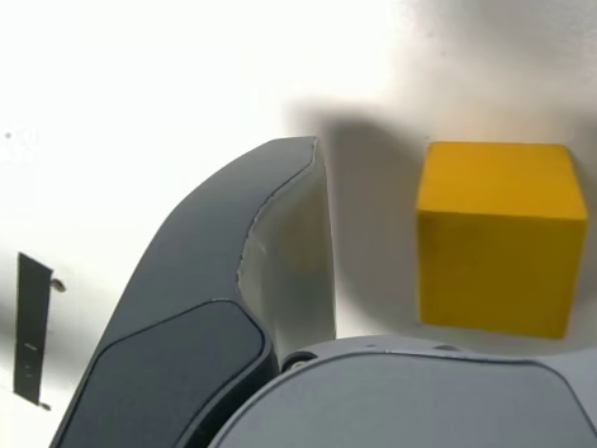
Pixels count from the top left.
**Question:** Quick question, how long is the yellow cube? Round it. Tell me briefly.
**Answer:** 5 cm or so.

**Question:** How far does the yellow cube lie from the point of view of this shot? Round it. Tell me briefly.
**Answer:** The yellow cube sits about 12 cm away.

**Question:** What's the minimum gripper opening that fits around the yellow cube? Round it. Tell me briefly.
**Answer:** About 4 cm.

